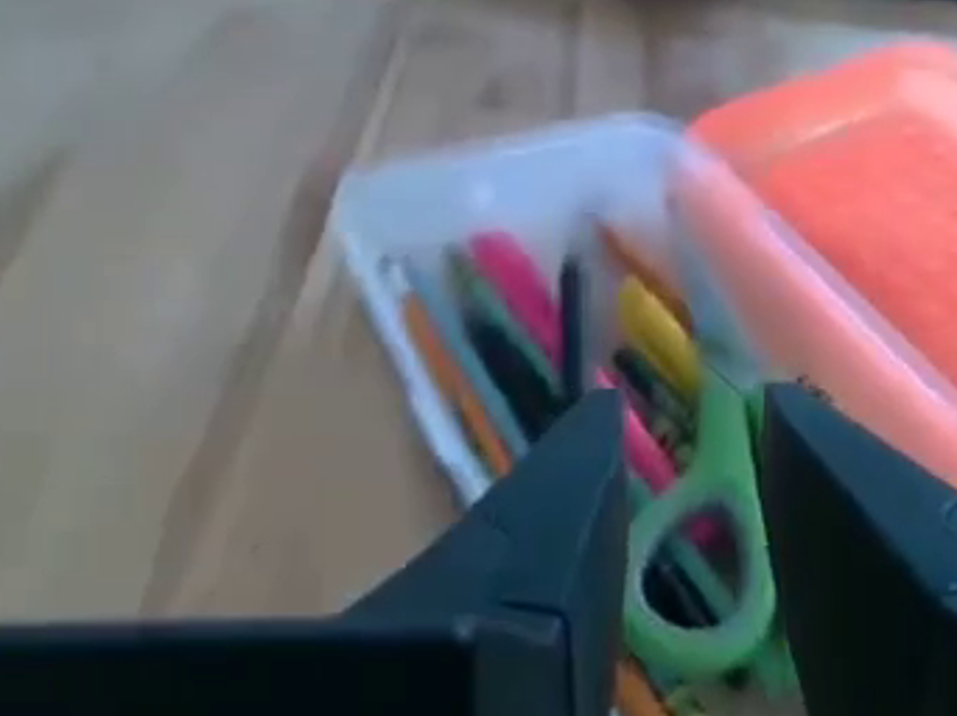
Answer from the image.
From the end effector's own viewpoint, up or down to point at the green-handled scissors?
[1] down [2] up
1
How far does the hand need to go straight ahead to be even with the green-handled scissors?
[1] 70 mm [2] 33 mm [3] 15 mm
1
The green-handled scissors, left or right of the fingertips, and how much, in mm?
Right by 12 mm.
